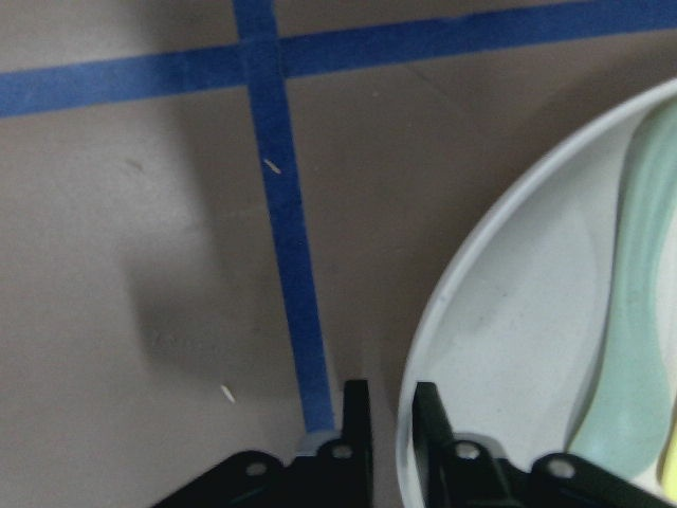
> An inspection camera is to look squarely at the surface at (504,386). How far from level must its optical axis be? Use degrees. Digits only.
89
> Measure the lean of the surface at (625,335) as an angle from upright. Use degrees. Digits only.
84
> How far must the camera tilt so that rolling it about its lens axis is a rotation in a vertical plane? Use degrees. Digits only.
67
